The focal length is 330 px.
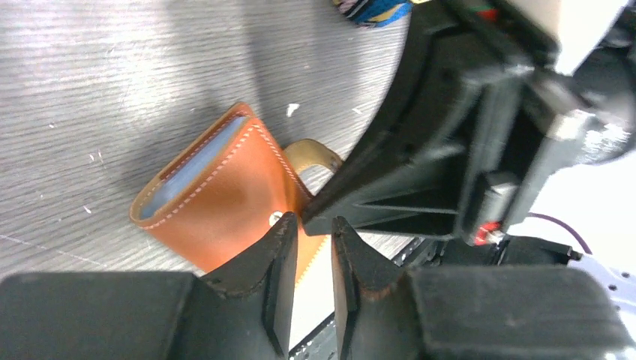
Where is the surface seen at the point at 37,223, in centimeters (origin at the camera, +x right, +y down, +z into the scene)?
(-10.5, 1.5, 12.0)

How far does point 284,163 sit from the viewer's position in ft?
0.545

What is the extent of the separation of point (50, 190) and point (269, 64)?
11.5 cm

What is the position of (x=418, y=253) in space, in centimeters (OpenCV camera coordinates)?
(12.2, 8.6, 39.3)

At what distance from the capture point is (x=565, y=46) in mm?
90

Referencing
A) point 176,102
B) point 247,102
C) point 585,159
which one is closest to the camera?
point 585,159

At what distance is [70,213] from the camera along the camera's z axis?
0.127 metres

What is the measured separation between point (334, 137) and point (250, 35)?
93 mm

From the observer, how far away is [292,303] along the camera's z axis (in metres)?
0.124

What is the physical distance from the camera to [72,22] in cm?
11.3

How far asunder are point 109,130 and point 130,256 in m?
0.059

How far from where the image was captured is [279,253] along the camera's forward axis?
0.096 m

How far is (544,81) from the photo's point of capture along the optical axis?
3.62 inches

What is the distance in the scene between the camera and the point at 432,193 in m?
0.154

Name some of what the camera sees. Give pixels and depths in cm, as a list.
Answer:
- thin orange credit card [313,251]: 20.0 cm

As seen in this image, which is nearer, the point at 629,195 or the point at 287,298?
the point at 287,298

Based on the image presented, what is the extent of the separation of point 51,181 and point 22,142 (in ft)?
0.054

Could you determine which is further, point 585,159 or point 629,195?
point 629,195
